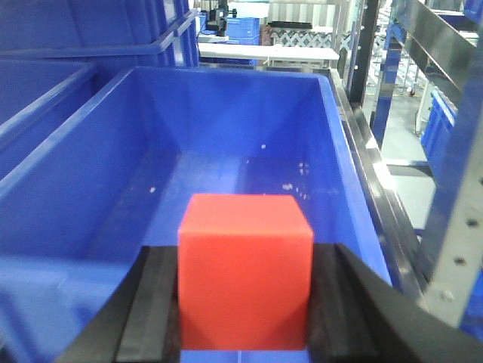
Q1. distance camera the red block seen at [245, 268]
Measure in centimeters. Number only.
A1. 9.3

